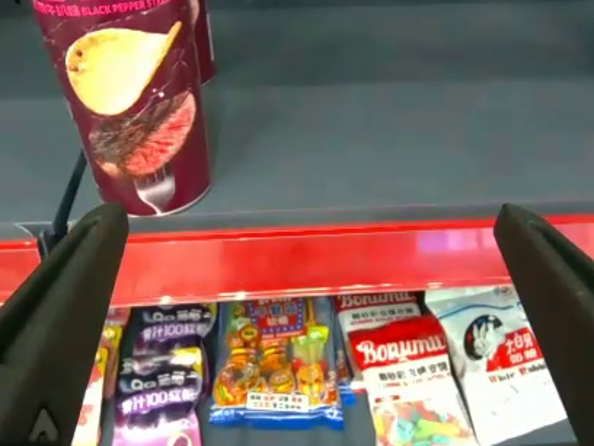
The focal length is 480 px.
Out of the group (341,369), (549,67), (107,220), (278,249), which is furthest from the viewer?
(341,369)

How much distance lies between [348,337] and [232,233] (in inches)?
16.75

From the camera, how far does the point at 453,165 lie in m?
0.29

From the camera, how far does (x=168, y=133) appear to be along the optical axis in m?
0.23

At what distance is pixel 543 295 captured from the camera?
10.6cm

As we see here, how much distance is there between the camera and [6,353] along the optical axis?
3.09 inches

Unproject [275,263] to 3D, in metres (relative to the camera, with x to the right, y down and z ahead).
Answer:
(-0.011, 0.022, 0.254)

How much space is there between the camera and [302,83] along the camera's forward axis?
0.36m

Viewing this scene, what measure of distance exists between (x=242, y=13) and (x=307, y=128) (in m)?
0.20

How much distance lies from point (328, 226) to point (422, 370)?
415 mm

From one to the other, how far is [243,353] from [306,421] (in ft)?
0.38

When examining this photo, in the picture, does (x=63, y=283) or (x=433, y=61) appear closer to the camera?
(x=63, y=283)

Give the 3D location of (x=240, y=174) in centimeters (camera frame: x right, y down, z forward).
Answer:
(-3.3, -2.9, 28.2)

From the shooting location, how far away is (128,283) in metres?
0.26

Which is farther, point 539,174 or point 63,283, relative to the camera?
point 539,174

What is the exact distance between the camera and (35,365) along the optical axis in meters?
0.08

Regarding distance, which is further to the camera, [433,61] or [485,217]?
[433,61]

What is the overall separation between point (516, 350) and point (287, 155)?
0.48 metres

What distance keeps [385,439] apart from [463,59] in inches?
16.91

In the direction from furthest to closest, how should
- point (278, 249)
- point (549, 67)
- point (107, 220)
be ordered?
point (549, 67)
point (278, 249)
point (107, 220)

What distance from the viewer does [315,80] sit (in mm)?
366

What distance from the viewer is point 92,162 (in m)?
0.24

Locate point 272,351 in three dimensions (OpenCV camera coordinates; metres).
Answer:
(-0.031, 0.168, 0.614)
